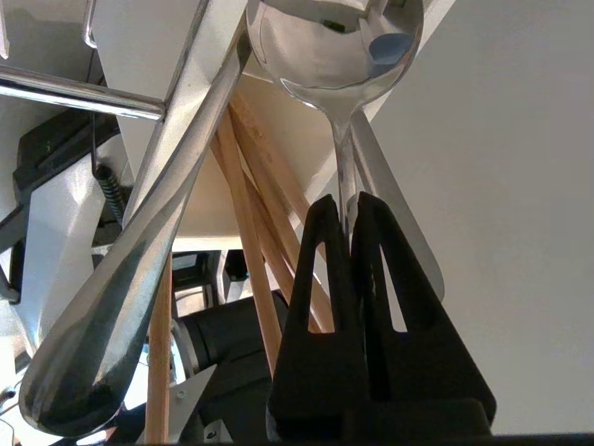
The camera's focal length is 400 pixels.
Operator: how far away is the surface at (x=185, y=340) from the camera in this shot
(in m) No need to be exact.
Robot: 0.48
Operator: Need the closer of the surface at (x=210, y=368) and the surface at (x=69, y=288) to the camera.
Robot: surface at (x=210, y=368)
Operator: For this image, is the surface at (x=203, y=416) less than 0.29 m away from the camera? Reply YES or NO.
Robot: NO.
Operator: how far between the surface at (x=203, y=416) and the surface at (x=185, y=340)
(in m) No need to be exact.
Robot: 0.11
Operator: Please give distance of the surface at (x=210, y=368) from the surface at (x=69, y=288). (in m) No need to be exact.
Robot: 0.35
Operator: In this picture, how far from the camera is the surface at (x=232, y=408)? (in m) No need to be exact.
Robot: 0.40
